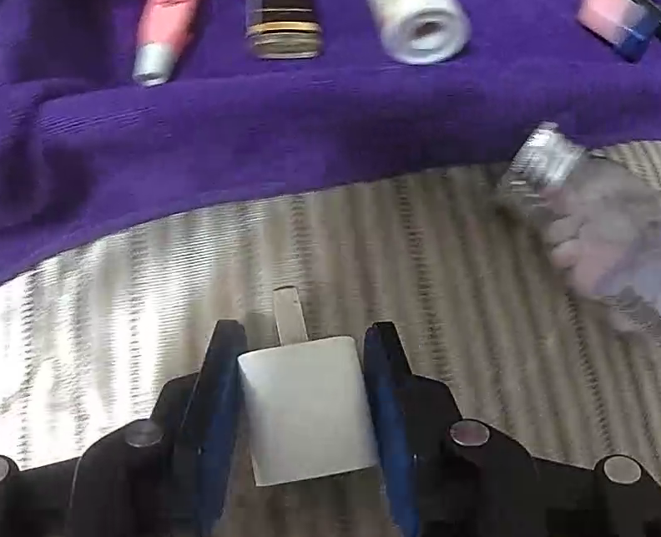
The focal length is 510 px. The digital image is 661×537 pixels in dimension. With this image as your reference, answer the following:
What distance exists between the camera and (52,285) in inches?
5.05

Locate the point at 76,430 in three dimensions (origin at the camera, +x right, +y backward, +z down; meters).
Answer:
(-0.063, -0.115, 0.043)

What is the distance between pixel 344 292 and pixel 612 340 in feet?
0.282

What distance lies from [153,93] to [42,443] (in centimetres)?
9.3

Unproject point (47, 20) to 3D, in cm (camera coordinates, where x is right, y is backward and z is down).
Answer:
(-8.7, -12.6, -7.4)

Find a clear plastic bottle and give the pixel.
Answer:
(622, 245)

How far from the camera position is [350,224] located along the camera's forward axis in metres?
0.148

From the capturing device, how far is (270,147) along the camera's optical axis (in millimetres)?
131

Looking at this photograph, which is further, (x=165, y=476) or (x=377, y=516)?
(x=377, y=516)

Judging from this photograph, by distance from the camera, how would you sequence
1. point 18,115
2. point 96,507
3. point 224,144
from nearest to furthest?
point 96,507
point 18,115
point 224,144

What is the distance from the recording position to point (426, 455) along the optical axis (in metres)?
0.080

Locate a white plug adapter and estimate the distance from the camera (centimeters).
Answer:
(309, 407), 10.1 centimeters

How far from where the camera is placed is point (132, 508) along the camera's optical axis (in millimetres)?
65

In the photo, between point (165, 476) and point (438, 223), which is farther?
point (438, 223)

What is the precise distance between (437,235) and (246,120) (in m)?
0.065

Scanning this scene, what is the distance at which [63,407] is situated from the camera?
11.6 centimetres

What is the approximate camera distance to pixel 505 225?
154 mm

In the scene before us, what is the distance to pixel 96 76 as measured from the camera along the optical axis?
0.470 feet

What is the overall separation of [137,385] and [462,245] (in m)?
0.099

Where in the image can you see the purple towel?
[229, 144]
